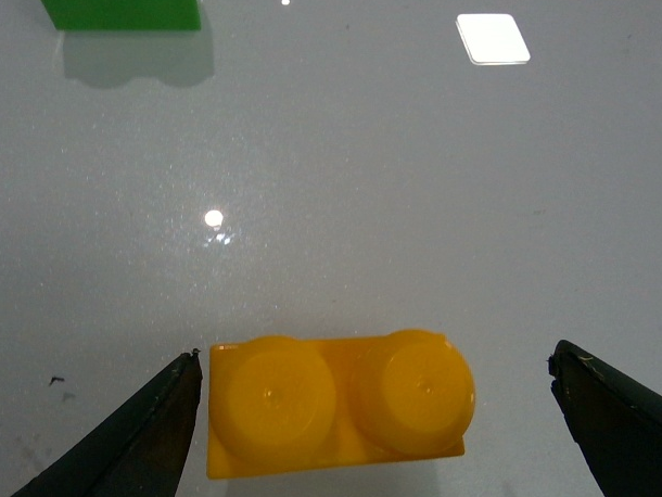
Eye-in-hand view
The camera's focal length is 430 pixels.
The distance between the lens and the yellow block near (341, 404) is 9.4 cm.
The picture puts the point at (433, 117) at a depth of 20.4 cm.
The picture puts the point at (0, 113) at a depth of 17.2 cm.
